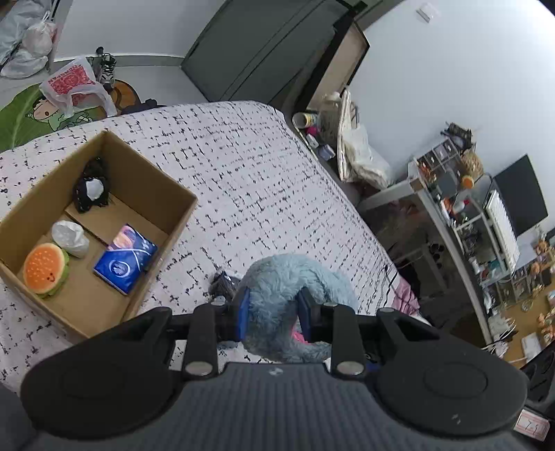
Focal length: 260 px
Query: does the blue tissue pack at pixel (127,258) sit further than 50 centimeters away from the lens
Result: No.
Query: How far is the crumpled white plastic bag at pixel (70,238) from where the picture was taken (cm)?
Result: Around 21.4 centimeters.
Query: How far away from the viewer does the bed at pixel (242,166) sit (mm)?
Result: Around 511 millimeters.
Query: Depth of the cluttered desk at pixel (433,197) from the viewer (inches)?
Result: Around 26.8 inches.
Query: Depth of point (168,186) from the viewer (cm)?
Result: Around 28.3 centimeters.
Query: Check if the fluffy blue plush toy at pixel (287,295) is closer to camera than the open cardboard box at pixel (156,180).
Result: Yes.
